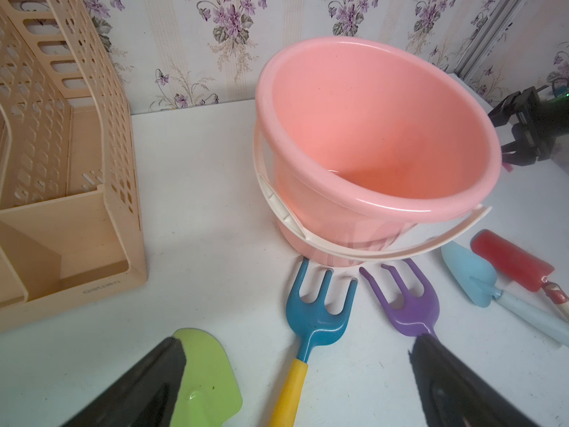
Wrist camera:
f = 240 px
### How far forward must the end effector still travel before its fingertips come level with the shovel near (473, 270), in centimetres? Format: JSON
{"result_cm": 20.7}

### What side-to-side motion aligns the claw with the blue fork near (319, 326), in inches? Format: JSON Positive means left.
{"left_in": -0.8}

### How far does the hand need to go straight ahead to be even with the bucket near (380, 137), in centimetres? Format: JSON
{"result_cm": 26.7}

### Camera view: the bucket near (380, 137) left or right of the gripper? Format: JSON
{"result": "right"}

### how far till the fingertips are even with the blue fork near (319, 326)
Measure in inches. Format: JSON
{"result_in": 4.6}

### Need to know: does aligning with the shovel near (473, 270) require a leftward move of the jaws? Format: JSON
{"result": false}

